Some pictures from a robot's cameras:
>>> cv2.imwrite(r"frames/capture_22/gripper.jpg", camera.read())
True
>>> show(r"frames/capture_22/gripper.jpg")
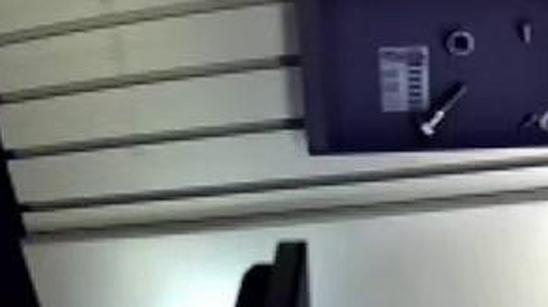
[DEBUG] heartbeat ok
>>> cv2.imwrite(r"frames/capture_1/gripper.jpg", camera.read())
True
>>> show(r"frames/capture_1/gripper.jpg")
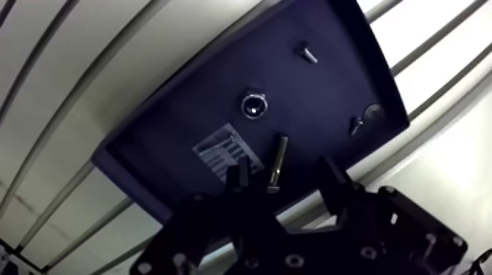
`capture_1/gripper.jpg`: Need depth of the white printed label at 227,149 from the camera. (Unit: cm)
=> The depth is 21.6 cm.
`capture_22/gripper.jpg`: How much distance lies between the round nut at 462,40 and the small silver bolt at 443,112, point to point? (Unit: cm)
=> Estimated: 5.7 cm.
